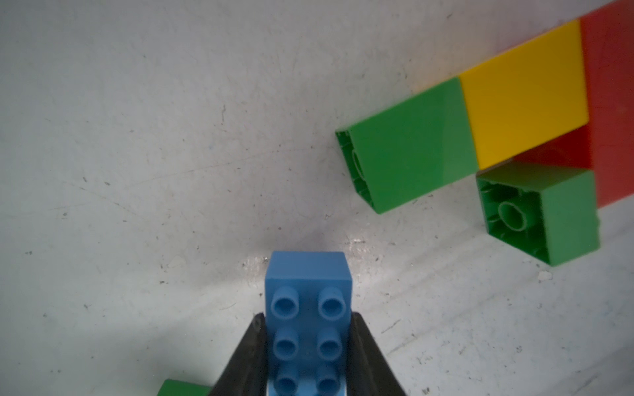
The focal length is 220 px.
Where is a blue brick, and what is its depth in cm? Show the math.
Position in the image: (309, 279)
Endpoints: (266, 323), (349, 323)
Apparent size = 349 − 266 = 83 px
Physical size ≈ 3.1 cm
Depth = focal length × physical size ÷ apparent size = 220 × 3.1 ÷ 83 = 8.2 cm
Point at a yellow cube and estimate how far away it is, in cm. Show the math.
Position in the image: (525, 89)
Endpoints: (509, 50), (549, 140)
Apparent size = √((549 − 509)² + (140 − 50)²) = 98 px
Physical size ≈ 3.2 cm
Depth = focal length × physical size ÷ apparent size = 220 × 3.2 ÷ 98 = 7.2 cm
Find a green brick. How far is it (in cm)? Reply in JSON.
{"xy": [538, 200], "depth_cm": 8.9}
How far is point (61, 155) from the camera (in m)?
0.101
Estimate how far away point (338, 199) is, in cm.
11.1
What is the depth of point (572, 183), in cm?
8.0
